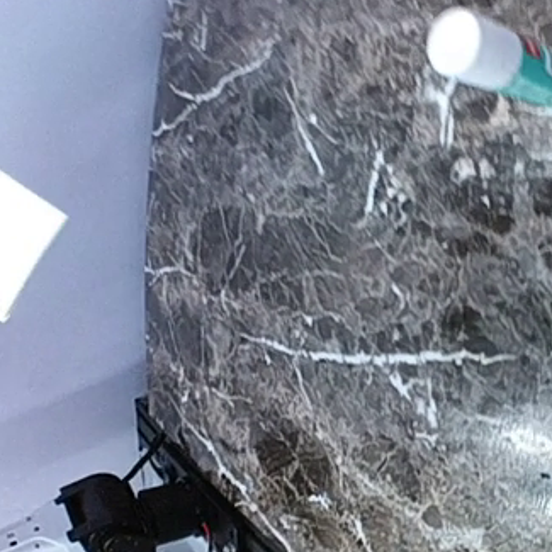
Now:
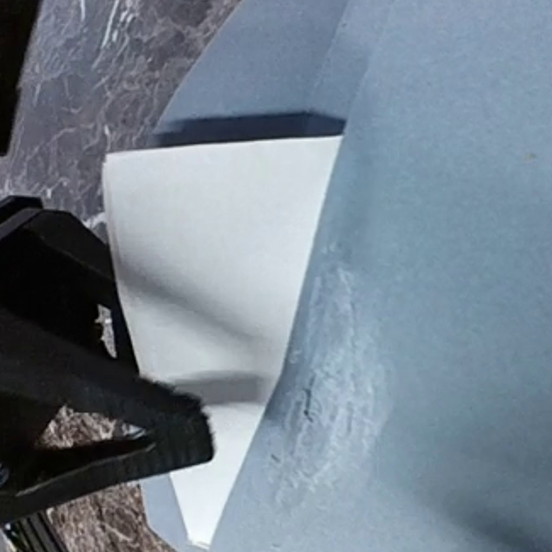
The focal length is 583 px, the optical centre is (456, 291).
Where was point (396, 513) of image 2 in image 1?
out of view
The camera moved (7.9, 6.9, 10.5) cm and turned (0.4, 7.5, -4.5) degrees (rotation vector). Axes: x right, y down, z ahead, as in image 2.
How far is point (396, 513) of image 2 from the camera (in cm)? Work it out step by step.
Match in image 1: out of view, so can't triangulate
Depth ≈ 12.5 cm
